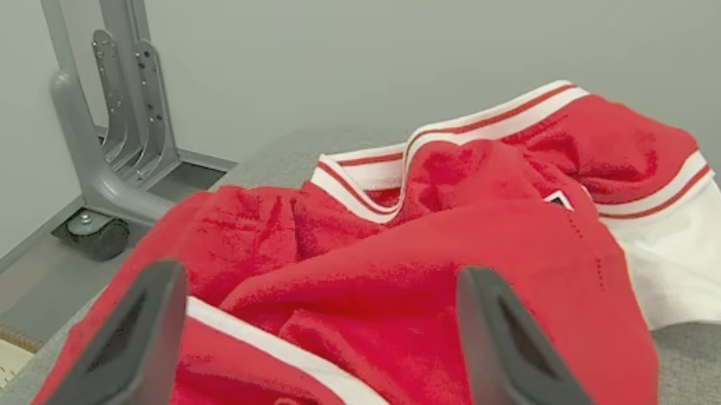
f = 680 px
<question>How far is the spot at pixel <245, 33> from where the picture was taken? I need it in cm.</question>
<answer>Estimated at 78.7cm.</answer>
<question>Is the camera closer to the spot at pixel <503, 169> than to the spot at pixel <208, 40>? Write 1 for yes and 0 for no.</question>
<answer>1</answer>
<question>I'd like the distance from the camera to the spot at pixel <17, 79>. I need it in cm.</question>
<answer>69.5cm or so.</answer>
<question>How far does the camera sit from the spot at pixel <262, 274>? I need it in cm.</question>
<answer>25.9cm from the camera.</answer>
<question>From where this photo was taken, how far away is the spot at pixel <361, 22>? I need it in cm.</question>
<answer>Close to 72.7cm.</answer>
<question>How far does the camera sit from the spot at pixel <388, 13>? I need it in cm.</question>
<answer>I'd estimate 70.8cm.</answer>
